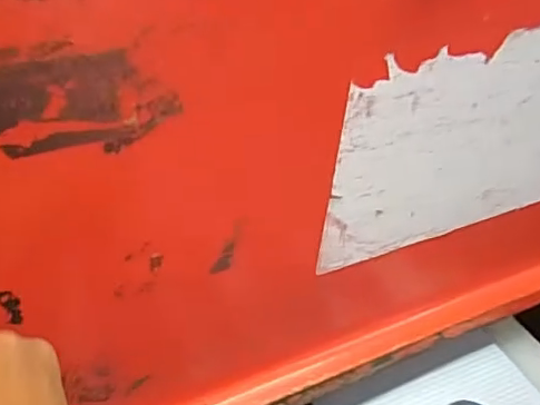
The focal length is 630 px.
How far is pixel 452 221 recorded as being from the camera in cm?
48.6

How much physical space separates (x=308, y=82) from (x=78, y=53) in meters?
0.126

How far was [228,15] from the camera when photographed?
288 mm

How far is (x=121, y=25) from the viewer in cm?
26.6

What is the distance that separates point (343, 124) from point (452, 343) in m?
0.360

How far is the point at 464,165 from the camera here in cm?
45.1

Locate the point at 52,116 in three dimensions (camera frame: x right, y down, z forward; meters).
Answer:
(-0.094, -0.037, 0.276)

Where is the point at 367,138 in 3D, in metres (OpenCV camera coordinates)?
(0.061, -0.039, 0.382)

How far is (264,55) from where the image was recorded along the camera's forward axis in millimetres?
317

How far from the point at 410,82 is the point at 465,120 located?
0.071 metres

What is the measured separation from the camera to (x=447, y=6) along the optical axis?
34.8cm

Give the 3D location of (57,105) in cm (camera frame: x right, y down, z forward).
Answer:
(-9.1, -4.2, 27.5)

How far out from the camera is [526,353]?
2.118ft

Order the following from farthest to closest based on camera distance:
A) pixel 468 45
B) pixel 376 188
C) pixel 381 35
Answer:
pixel 376 188 > pixel 468 45 > pixel 381 35

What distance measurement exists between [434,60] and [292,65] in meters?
0.096

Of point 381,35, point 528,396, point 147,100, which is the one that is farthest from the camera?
point 528,396

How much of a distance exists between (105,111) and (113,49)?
0.100 feet

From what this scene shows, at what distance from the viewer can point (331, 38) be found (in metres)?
0.324

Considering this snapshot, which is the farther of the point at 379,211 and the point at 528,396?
the point at 528,396

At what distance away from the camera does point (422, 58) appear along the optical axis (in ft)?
1.194

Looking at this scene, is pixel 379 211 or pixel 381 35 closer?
pixel 381 35

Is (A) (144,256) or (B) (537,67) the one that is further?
(B) (537,67)

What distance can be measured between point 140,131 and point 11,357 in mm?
116
